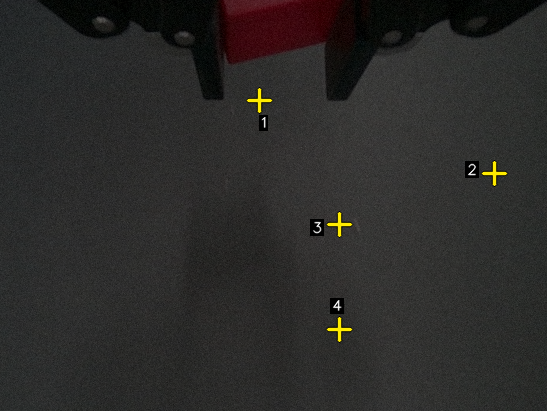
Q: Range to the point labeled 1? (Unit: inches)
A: 10.1 inches
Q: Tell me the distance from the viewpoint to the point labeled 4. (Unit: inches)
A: 8.5 inches
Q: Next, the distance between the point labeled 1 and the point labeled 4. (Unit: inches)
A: 5.1 inches
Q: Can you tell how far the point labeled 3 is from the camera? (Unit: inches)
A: 9.1 inches
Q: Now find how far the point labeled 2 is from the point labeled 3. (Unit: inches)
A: 3.3 inches
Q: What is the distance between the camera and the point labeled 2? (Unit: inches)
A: 9.3 inches
